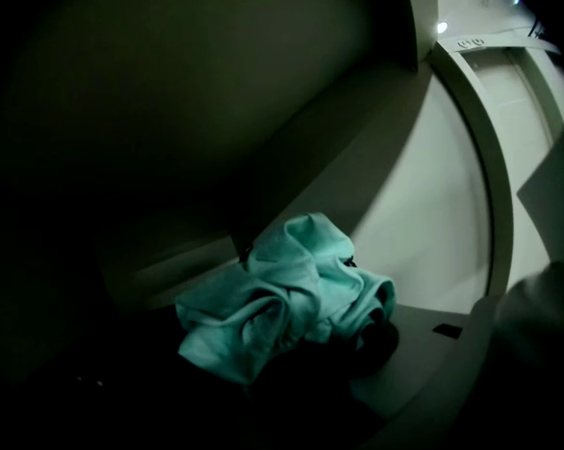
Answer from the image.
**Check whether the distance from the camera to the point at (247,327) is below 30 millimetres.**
No

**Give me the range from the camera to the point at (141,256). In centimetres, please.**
20.9 centimetres

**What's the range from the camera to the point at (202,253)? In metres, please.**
0.281 metres

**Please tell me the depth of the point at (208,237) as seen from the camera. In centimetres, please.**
29.1 centimetres

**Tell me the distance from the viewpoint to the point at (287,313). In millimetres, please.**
70 millimetres

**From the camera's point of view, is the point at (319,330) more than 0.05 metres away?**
Yes

